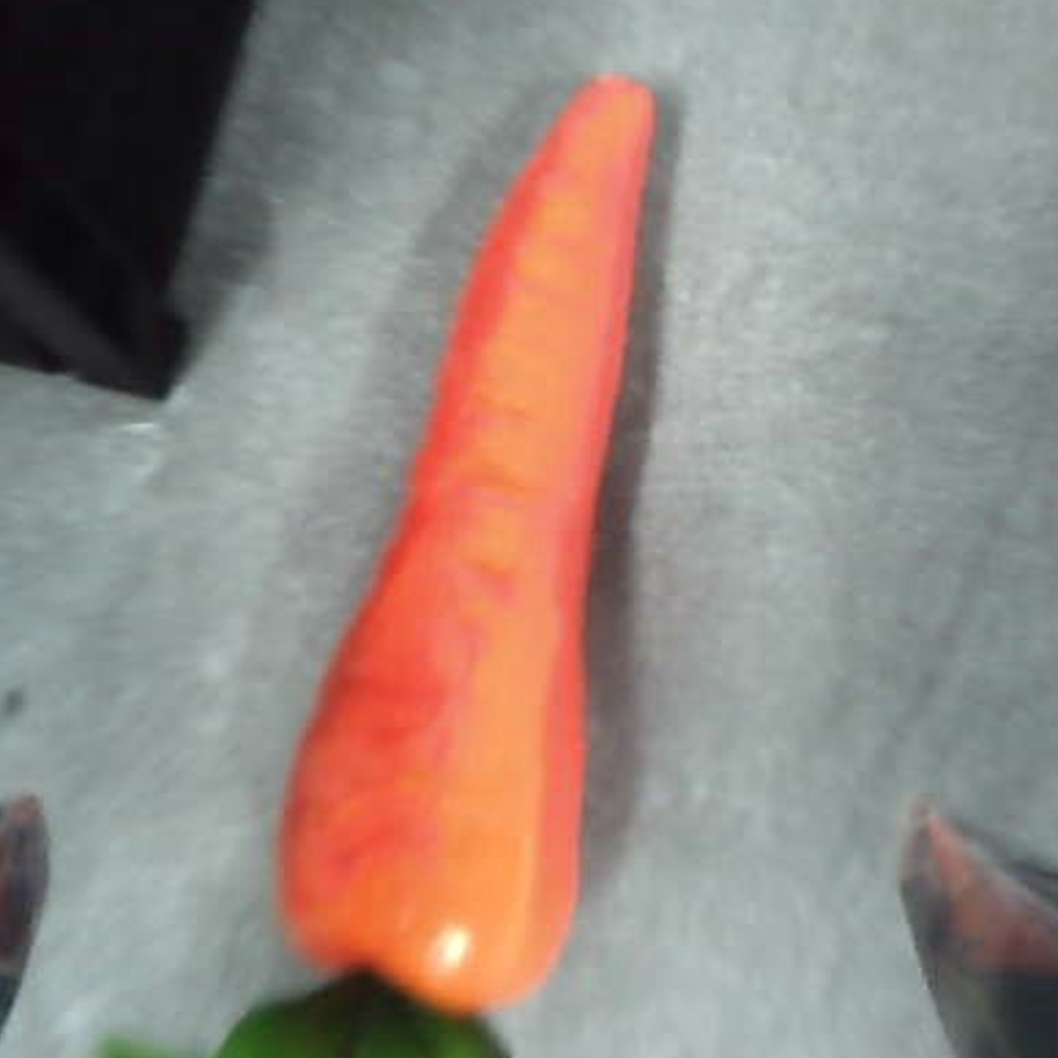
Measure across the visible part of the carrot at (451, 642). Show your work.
Physical size ≈ 11.1 cm
Opposite edges: (416, 993), (493, 228)
Size in the image = sqrt((493 - 416)^2 + (993 - 228)^2) = 769 px
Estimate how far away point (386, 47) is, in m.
0.215
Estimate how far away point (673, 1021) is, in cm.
18.3
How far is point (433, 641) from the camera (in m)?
0.163
